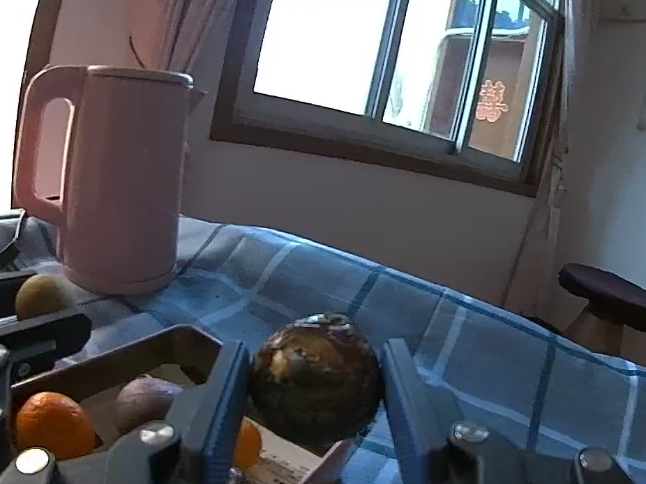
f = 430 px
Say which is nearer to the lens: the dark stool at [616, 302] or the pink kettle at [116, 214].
the pink kettle
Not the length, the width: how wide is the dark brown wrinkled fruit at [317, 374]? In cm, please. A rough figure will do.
4 centimeters
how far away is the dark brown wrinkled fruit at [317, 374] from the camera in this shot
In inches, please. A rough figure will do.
4 inches
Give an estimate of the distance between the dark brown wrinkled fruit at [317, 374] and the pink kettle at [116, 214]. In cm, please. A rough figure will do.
35 centimeters
